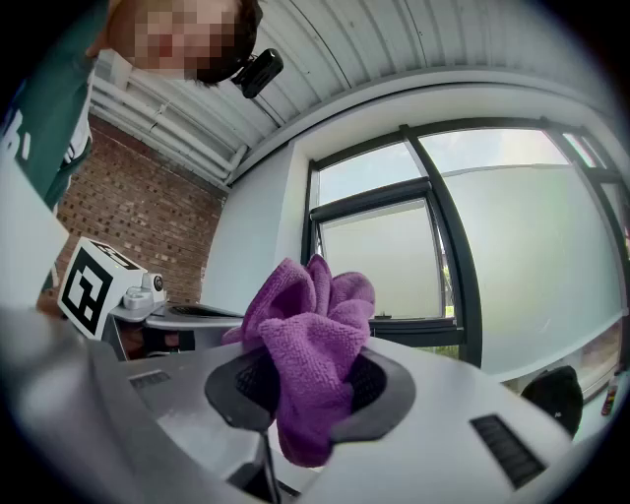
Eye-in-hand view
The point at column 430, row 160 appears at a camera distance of 27.7 inches.
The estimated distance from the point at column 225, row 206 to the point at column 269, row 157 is 30.2 inches.
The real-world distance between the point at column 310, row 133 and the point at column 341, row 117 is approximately 11.4 inches.
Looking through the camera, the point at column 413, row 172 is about 33.8 inches away.
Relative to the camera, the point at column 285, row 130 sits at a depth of 44.4 inches.
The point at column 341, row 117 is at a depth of 36.8 inches.
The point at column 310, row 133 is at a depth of 42.2 inches.
